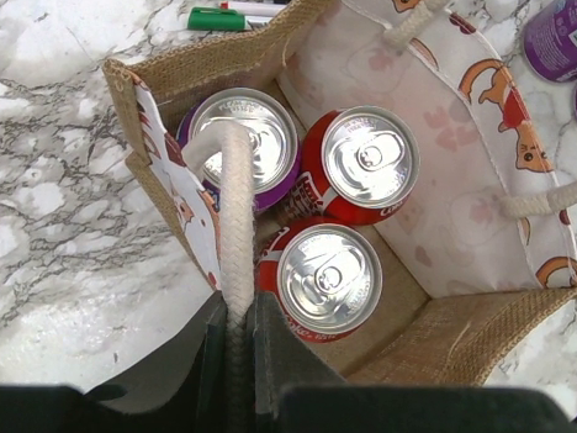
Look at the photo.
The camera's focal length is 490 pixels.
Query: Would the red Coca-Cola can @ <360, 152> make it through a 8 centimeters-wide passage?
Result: yes
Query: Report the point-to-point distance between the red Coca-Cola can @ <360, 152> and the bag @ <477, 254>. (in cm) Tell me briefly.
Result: Somewhere around 9.6 centimeters.
